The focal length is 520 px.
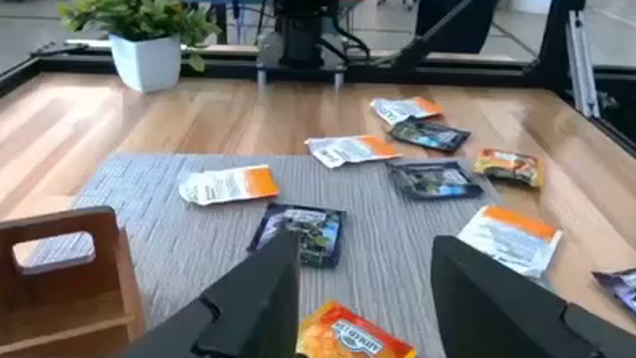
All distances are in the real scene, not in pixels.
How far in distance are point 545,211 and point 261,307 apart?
41.6cm

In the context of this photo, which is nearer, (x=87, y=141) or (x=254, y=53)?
(x=87, y=141)

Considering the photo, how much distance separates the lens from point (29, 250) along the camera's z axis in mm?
371

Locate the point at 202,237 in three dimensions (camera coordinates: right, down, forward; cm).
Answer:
(-8.6, 4.3, 38.8)

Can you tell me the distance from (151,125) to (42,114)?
14.1 centimetres

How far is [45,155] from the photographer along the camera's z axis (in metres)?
0.52

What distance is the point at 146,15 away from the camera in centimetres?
64.5

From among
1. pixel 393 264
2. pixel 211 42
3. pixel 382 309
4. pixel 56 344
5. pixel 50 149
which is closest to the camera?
pixel 56 344

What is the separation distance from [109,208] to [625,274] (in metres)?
0.34

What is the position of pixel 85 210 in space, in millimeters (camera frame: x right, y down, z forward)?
(-132, 18, 297)

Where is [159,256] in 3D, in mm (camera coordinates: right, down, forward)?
(-112, 54, 367)

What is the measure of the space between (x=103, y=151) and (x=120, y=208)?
0.13 meters

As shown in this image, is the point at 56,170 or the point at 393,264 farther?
the point at 56,170

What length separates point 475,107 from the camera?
665mm

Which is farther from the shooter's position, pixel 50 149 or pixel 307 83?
pixel 307 83

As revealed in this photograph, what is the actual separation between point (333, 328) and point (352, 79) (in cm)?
50.9

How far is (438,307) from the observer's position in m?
0.10

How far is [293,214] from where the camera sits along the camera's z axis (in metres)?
0.41

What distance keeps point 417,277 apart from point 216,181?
0.671 ft

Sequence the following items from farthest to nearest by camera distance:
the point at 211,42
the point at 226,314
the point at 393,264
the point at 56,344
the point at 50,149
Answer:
the point at 211,42 → the point at 50,149 → the point at 393,264 → the point at 56,344 → the point at 226,314

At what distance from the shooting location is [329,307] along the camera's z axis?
12.53 inches

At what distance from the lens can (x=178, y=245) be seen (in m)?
0.38

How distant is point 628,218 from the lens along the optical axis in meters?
0.43
